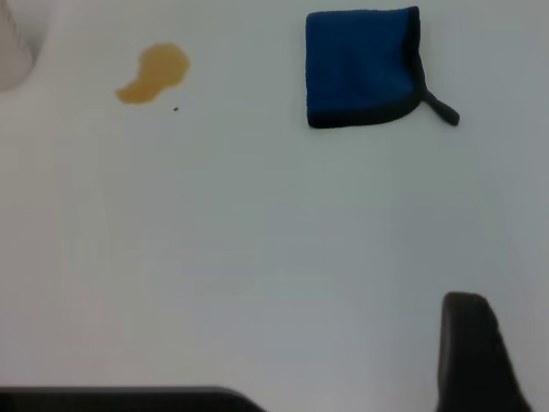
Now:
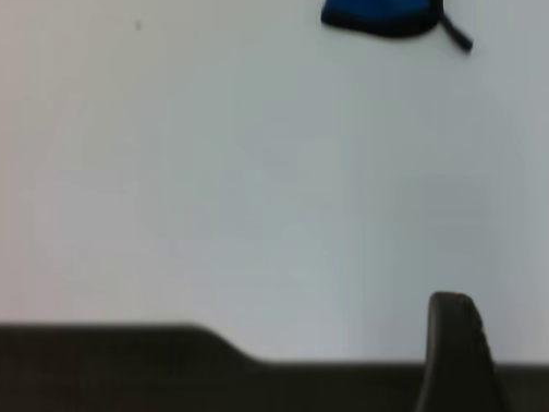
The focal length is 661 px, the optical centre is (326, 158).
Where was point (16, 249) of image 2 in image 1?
[56, 316]
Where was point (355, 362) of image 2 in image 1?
out of view
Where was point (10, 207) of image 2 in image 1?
[51, 276]
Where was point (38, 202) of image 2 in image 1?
[78, 271]
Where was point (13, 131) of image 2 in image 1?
[57, 203]
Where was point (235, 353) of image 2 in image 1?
out of view
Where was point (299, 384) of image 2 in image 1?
out of view
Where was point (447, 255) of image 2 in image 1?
hidden
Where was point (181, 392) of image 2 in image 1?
out of view
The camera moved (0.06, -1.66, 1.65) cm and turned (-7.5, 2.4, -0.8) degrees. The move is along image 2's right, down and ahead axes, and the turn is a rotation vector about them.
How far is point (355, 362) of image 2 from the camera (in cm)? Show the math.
Same point in image 1: out of view, so can't triangulate
Depth ~ 45.0 cm
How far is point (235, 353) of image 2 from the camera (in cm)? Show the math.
Same point in image 1: out of view, so can't triangulate
Depth ~ 45.5 cm
